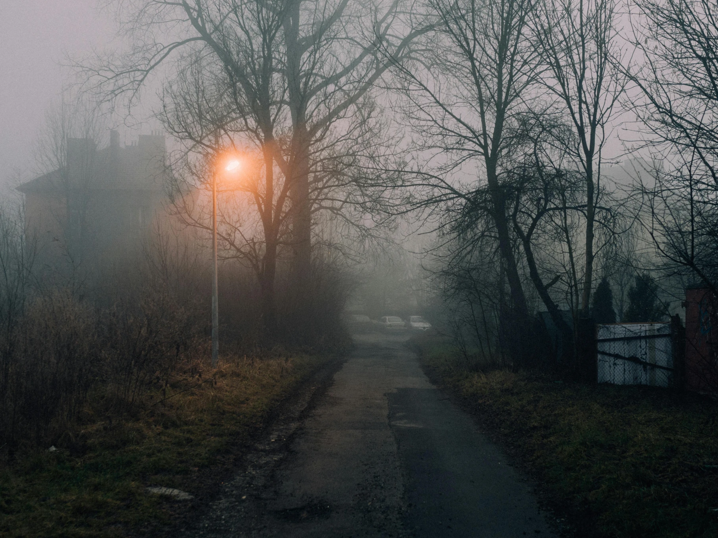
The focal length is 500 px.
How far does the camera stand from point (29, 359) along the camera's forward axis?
7115mm

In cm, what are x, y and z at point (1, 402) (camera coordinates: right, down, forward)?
(-457, 170, 637)

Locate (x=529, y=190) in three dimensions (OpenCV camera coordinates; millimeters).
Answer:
(4234, -1957, 12670)

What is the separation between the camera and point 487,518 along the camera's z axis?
473cm

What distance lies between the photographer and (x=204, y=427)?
7.81 meters

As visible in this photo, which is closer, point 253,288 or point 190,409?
point 190,409

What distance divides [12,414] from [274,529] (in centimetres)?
410

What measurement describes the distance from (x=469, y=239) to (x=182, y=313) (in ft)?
24.6

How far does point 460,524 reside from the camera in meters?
4.57

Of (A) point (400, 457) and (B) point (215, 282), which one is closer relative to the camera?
(A) point (400, 457)

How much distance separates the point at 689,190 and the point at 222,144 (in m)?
13.5

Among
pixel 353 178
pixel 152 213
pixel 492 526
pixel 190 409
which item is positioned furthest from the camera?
pixel 152 213

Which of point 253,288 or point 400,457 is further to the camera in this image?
point 253,288

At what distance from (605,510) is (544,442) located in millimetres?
2331

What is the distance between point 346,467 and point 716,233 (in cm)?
489

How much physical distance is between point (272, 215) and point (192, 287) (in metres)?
3.64

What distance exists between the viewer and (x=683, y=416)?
7.80m

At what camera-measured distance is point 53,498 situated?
4866 millimetres

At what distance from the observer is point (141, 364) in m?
8.96

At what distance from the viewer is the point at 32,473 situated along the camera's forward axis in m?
5.43

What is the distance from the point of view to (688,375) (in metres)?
10.3

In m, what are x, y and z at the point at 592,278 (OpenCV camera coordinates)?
(5.93, 0.26, 12.86)

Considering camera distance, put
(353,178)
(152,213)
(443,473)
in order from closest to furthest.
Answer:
(443,473), (353,178), (152,213)
